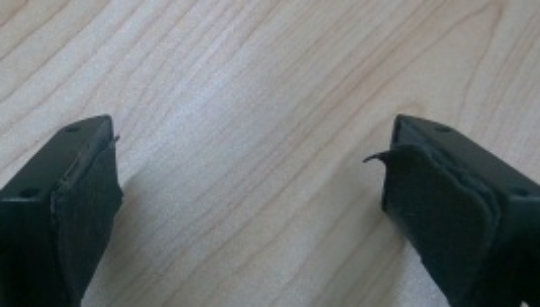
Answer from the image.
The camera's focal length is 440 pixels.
From this vantage point, how far off is the surface at [429, 27]? Measure in centimetres. Number only.
13.8
I'm checking: the surface at [498, 72] further than 9 cm from the camera?
Yes.
distance from camera to the surface at [258, 305]? Measure in centimetres. Number only.
9.8
Determine whether the surface at [465, 82] or the surface at [506, 259] is closer to the camera.
surface at [506, 259]
